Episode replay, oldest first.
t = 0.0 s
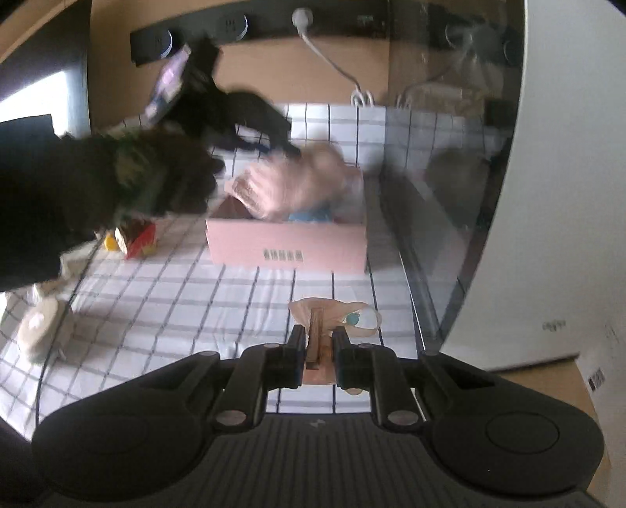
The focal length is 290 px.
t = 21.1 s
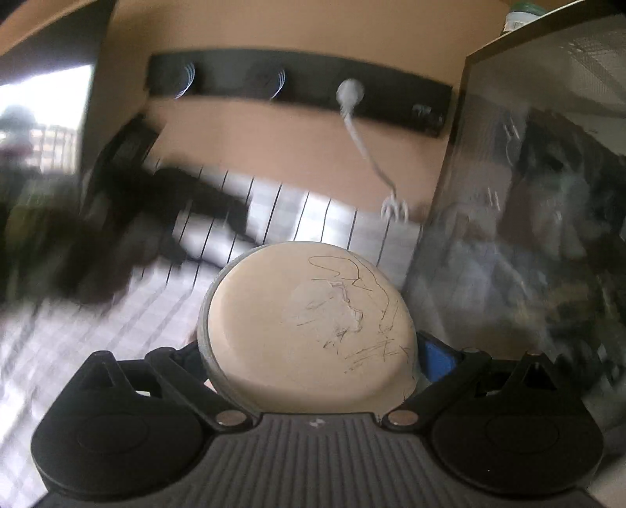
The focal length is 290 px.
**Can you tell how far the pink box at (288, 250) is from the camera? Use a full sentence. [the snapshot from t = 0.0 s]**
The estimated depth of the pink box at (288, 250) from the camera is 344 mm.

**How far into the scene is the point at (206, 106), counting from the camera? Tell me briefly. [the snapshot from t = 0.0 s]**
The point at (206, 106) sits 208 mm from the camera.

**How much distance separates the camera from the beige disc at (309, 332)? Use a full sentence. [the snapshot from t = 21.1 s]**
The camera is separated from the beige disc at (309, 332) by 98 mm.

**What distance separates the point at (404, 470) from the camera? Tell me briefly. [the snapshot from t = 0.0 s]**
The scene depth at the point at (404, 470) is 43 mm.

